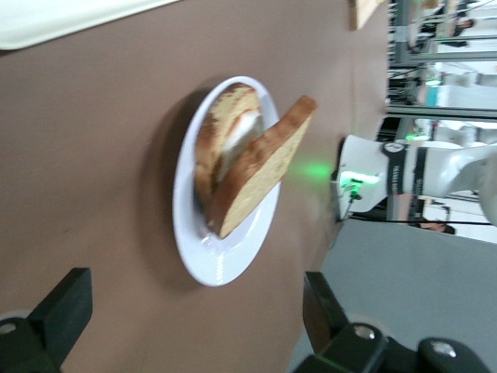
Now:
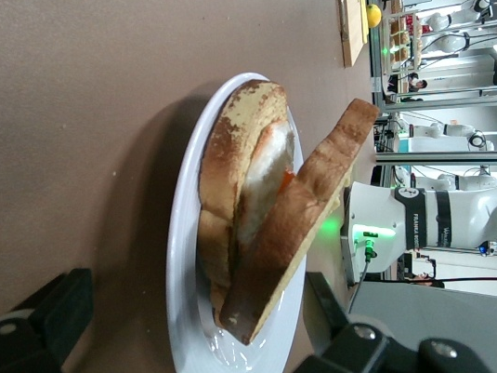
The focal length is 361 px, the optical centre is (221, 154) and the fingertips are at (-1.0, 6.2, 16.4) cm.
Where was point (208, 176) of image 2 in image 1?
[199, 146]
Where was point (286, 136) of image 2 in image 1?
[255, 119]
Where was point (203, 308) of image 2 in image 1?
[198, 219]
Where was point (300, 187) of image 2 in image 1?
[248, 156]
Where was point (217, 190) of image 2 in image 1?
[204, 154]
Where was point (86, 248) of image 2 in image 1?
[133, 183]
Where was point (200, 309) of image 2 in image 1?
[196, 219]
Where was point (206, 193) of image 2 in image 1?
[198, 156]
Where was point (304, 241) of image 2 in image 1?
[246, 185]
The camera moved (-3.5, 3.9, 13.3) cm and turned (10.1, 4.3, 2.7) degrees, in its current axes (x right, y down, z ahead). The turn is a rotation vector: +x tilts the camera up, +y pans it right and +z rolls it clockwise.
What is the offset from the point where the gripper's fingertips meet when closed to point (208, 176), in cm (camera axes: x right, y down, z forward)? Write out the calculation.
In image 1: (199, 146)
Lens distortion: small
Corrected for the turn = (199, 146) rotated by (-10.1, -4.3, -2.7) degrees = (172, 212)
Shift in x = 172 - 208 = -36 px
Pixels from centre = 172 - 221 = -49 px
Depth = (focal length * move right - pixels from centre * move ahead) / shift = (361 * (-3.5) - (-49) * 13.3) / (-36) = (-1263.5 - (-651.7)) / (-36) = -611.8 / (-36) = 17.0 cm
Right of the camera = (x - centre x) * depth / focal length = (208 - 221) * 17.0 / 361 = -0.6 cm
Down from the camera = (y - centre y) * depth / focal length = (176 - 154) * 17.0 / 361 = 1.0 cm
Offset = (right, down, depth) - fingertips = (-0.6, 1.0, 17.0) - (-1.0, 6.2, 16.4) = (0.4, -5.2, 0.6) cm
Would the fingertips close on that exact spot? no
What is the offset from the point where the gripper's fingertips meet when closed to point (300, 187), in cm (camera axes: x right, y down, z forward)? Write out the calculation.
In image 1: (248, 156)
Lens distortion: small
Corrected for the turn = (248, 156) rotated by (-10.1, -4.3, -2.7) degrees = (223, 220)
Shift in x = 223 - 300 = -77 px
Pixels from centre = 223 - 221 = 2 px
Depth = (focal length * move right - pixels from centre * move ahead) / shift = (361 * (-3.5) - 2 * 13.3) / (-77) = (-1263.5 - 26.6) / (-77) = -1290.1 / (-77) = 16.8 cm
Right of the camera = (x - centre x) * depth / focal length = (300 - 221) * 16.8 / 361 = 3.7 cm
Down from the camera = (y - centre y) * depth / focal length = (187 - 154) * 16.8 / 361 = 1.5 cm
Offset = (right, down, depth) - fingertips = (3.7, 1.5, 16.8) - (-1.0, 6.2, 16.4) = (4.7, -4.7, 0.4) cm
Would the fingertips close on that exact spot? no
